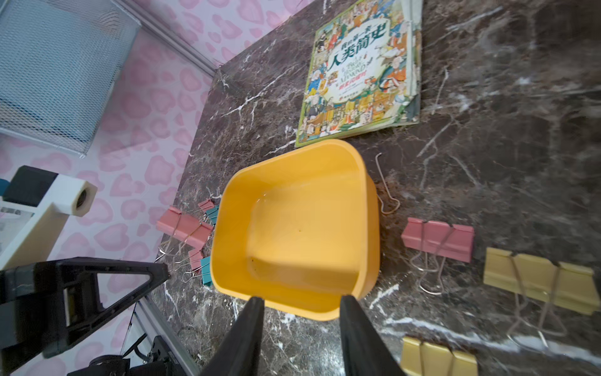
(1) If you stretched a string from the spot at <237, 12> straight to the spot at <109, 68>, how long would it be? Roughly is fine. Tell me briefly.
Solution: I'd say 0.33m.
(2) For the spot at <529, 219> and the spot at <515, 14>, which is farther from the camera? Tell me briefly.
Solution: The spot at <515, 14>.
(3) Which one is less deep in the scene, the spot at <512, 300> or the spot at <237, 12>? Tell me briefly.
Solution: The spot at <512, 300> is in front.
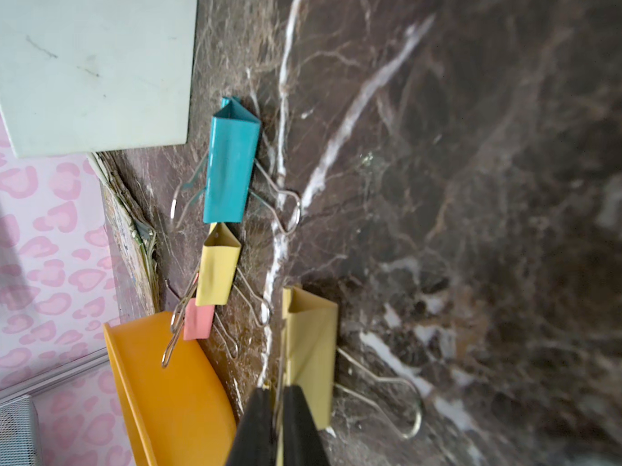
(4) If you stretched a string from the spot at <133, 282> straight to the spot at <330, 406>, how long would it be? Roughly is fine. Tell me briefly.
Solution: I'd say 0.44m.
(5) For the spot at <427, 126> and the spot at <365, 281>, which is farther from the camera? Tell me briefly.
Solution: The spot at <365, 281>.
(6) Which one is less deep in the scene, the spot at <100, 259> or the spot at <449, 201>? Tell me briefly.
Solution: The spot at <449, 201> is in front.
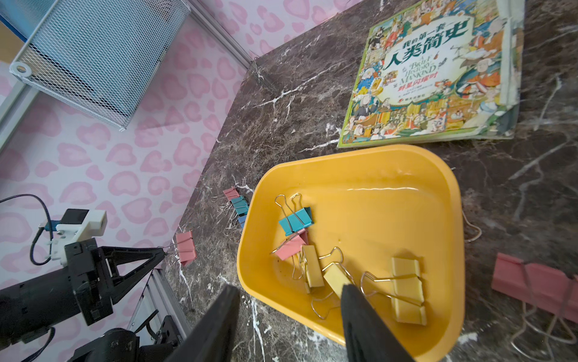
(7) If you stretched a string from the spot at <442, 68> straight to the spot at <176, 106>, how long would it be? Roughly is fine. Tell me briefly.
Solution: I'd say 0.67m.
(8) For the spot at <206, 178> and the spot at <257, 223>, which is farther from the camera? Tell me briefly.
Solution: The spot at <206, 178>.
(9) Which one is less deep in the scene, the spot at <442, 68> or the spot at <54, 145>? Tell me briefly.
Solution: The spot at <442, 68> is in front.
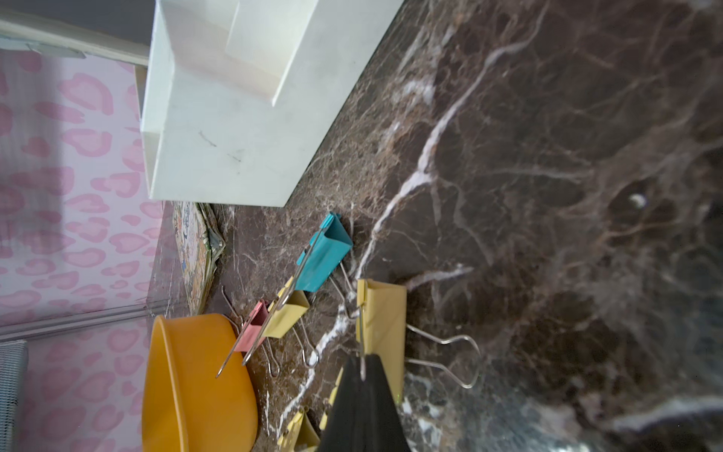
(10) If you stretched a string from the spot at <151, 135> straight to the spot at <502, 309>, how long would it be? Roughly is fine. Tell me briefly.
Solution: I'd say 0.24m.
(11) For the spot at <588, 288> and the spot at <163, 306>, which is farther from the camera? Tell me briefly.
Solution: The spot at <163, 306>.
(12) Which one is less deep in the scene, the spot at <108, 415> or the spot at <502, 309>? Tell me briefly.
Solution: The spot at <502, 309> is in front.
